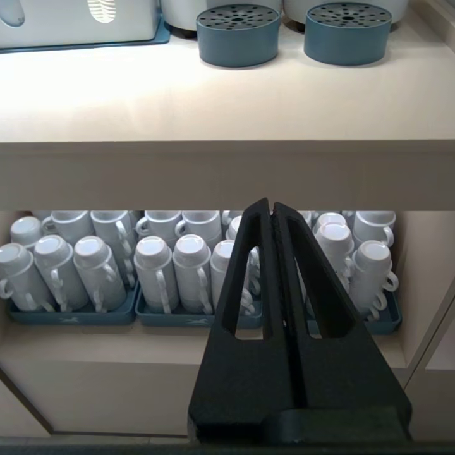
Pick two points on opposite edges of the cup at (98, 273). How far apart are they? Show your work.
Physical size ≈ 7.8 cm
Edges: (81, 281), (116, 266)
Apparent size = √((116 − 81)² + (281 − 266)²) = 38 px
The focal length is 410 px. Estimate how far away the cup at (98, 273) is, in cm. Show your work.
Distance = focal length × physical size ÷ apparent size = 410 × 7.8 ÷ 38 = 84.2 cm
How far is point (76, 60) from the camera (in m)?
0.620
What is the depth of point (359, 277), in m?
0.780
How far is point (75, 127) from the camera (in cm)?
46.8
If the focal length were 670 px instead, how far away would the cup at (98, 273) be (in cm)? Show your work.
Distance = focal length × physical size ÷ apparent size = 670 × 7.8 ÷ 38 = 137.5 cm
